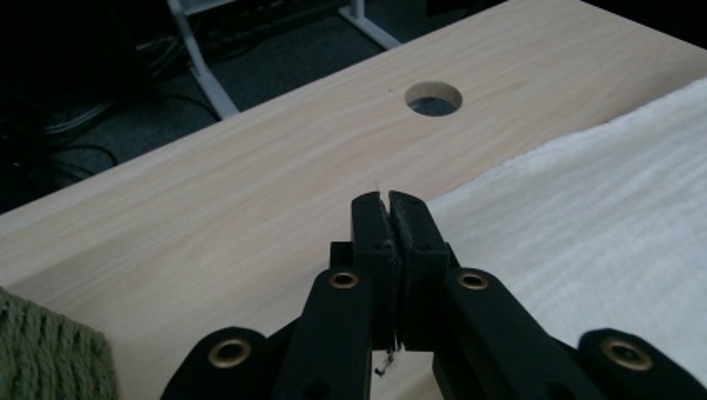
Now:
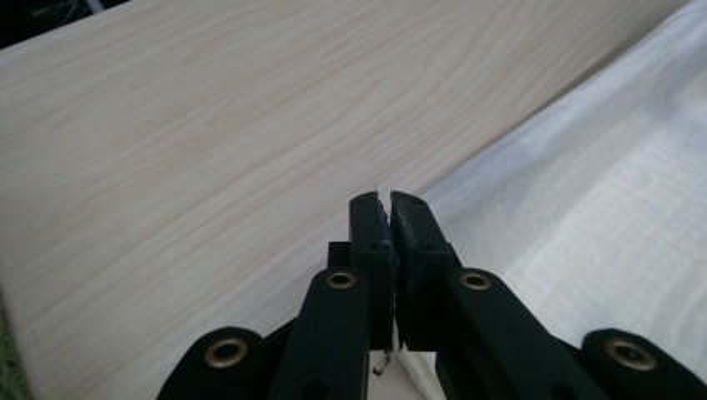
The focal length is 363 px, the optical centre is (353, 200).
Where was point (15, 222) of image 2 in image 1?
[147, 379]
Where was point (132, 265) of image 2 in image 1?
out of view
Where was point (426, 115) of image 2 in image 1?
[586, 298]
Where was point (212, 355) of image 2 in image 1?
on the gripper
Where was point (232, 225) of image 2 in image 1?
out of view
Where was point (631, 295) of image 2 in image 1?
out of view
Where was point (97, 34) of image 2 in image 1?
[225, 143]
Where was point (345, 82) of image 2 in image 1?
[487, 238]
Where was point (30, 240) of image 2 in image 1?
out of view
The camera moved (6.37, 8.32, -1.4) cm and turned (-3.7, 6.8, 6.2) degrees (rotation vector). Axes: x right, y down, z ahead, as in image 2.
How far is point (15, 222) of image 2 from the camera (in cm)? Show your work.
Match in image 1: (147, 379)
Lens distortion: small
Without the rotation = (147, 379) rotated by (3.7, -6.8, -6.2) degrees = (115, 387)
Parallax in y = 387 - 222 = 165 px
Pixels from centre = 387 - 200 = 187 px
Depth = (focal length · move down - pixels from centre · move ahead) / parallax = (363 · 8.32 - 187 · (-1.4)) / 165 = (3020.16 - (-261.8)) / 165 = 3281.96 / 165 = 19.9 cm
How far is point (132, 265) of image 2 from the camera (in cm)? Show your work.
Match in image 1: out of view, so can't triangulate
Depth by eye ≈ 18.1 cm
